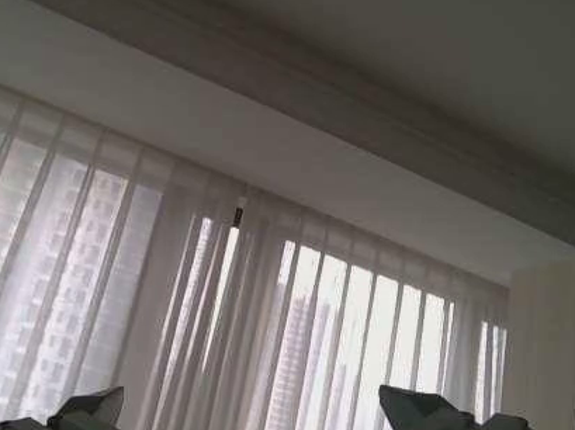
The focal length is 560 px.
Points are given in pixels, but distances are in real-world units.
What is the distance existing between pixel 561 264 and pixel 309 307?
118.7 cm

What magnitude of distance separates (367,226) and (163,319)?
1143mm

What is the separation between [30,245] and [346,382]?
5.629 feet

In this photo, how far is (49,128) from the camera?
8.124ft

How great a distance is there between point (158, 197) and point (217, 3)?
1022mm

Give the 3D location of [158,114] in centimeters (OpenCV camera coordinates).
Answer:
(-52.0, -40.1, 222.2)

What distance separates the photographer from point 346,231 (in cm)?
314.8

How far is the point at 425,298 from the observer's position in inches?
128.96

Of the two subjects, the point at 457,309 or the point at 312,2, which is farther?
the point at 457,309

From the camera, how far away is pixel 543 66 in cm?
191.2

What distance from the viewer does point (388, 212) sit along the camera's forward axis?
2.657 meters

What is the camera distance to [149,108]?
2197 mm

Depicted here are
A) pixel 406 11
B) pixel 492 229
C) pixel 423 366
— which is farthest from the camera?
pixel 423 366

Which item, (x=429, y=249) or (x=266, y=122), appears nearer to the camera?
(x=266, y=122)

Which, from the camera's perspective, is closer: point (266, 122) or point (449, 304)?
point (266, 122)

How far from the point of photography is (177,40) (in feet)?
6.159

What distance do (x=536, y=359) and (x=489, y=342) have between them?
83.6cm

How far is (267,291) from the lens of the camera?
282.6 centimetres

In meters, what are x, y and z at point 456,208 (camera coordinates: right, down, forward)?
(0.700, -0.021, 2.431)

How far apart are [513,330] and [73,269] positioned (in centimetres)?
209.3

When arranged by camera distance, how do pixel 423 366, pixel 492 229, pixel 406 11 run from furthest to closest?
pixel 423 366 > pixel 492 229 > pixel 406 11

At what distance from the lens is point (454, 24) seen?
1814 mm

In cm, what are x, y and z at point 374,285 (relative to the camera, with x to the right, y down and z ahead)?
(47.8, 39.9, 313.3)
